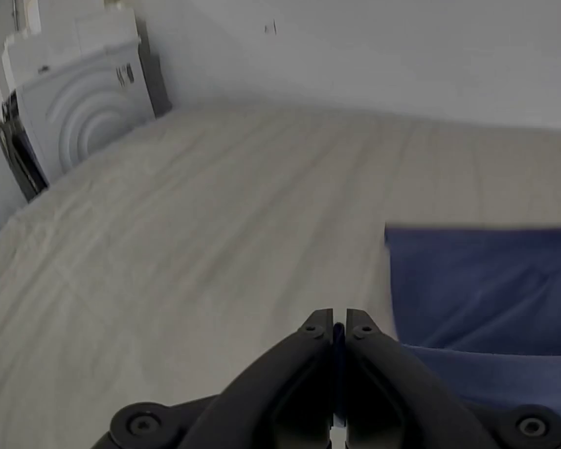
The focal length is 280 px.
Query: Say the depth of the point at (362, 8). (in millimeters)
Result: ~576 millimeters.
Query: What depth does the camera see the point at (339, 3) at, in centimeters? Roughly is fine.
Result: ~60 centimeters.
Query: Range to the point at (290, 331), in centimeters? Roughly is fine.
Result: ~25 centimeters.
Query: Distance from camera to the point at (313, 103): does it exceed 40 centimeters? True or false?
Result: True.
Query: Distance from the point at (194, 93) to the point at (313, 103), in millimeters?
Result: ~560 millimeters.
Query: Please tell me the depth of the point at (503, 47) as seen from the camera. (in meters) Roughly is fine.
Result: ~0.44 meters.
